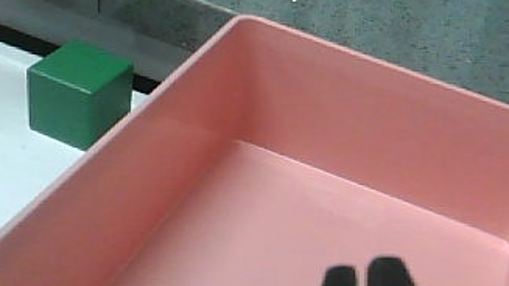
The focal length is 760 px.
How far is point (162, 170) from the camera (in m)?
0.456
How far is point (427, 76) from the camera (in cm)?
50.0
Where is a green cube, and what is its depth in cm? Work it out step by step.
Location: (81, 83)
Edge pixels: (58, 138), (95, 47)
Size in pixels = √((95 − 58)² + (138 − 47)²) = 98 px
Real size ≈ 6.7 cm
Distance = focal length × real size / size in pixels = 760 × 6.7 / 98 = 52.0 cm
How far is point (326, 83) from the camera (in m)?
0.519
